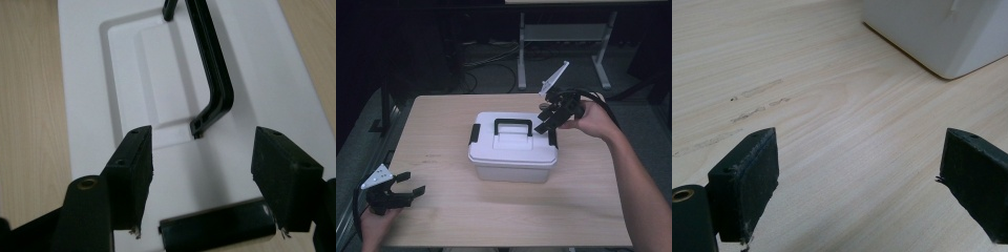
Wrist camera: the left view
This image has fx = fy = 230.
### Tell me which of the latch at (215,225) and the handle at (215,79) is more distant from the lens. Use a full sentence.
Seen from the camera, of the latch at (215,225) and the handle at (215,79) the further one is the latch.

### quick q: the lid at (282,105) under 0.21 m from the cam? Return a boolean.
true

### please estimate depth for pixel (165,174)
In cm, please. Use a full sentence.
The distance between the lens and pixel (165,174) is 15 cm.

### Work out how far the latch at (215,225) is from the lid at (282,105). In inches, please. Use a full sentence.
distance from the latch at (215,225) to the lid at (282,105) is roughly 3 in

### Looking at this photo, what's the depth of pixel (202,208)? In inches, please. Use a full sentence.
The z-distance from the camera to pixel (202,208) is 5 in.

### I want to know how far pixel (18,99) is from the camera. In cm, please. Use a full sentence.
Pixel (18,99) sits 34 cm from the camera.

